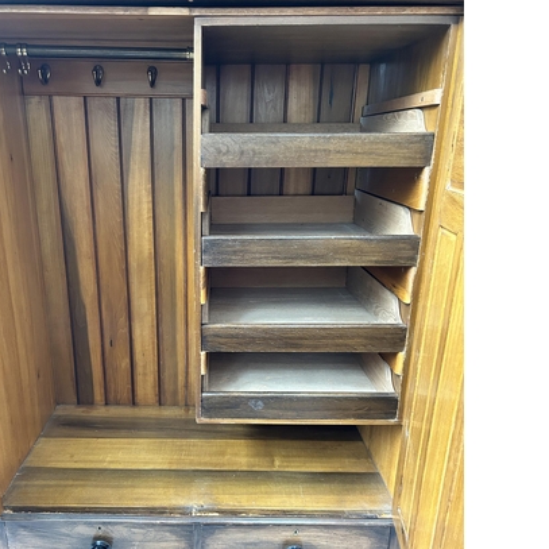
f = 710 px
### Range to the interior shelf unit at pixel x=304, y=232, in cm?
It's about 193.5 cm away.

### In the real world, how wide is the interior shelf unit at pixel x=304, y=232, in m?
0.578 m wide.

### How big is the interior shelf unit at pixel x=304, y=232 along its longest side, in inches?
Estimated 40.9 in.

